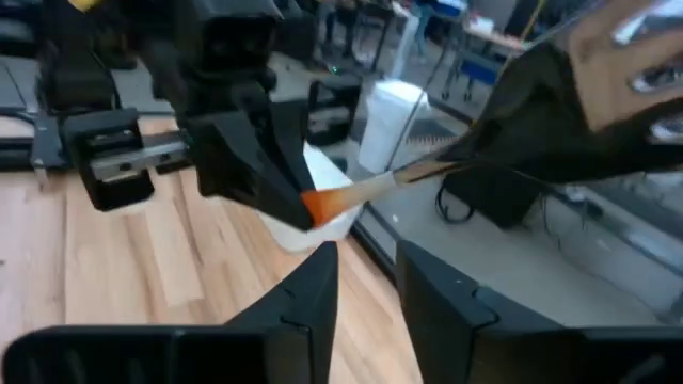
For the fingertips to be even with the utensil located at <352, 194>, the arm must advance 5 cm.
